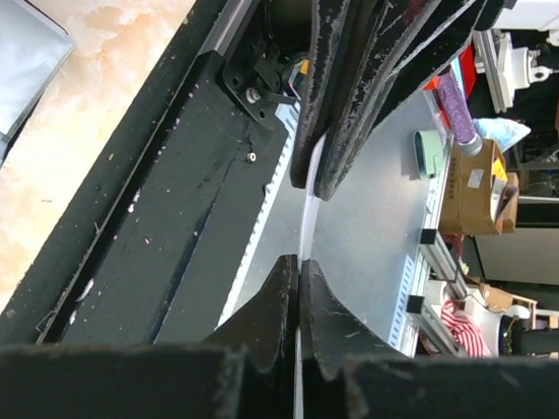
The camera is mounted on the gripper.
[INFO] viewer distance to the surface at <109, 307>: 0.282 m
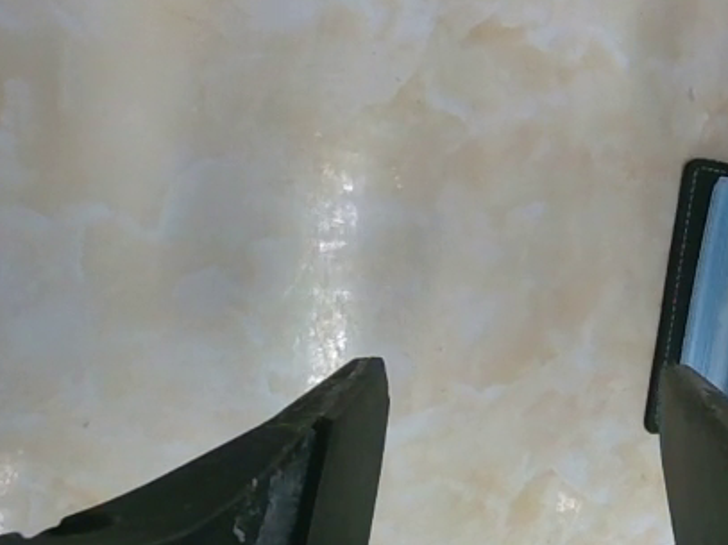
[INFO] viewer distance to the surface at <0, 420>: 0.188 m
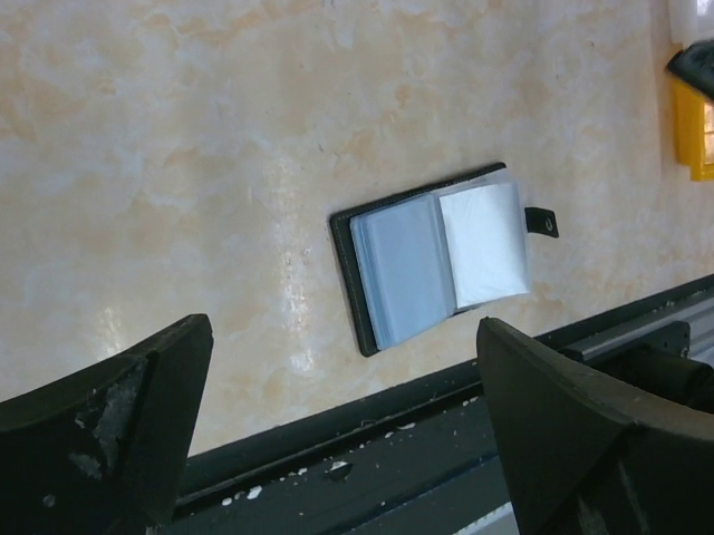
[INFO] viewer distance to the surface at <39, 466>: 0.065 m
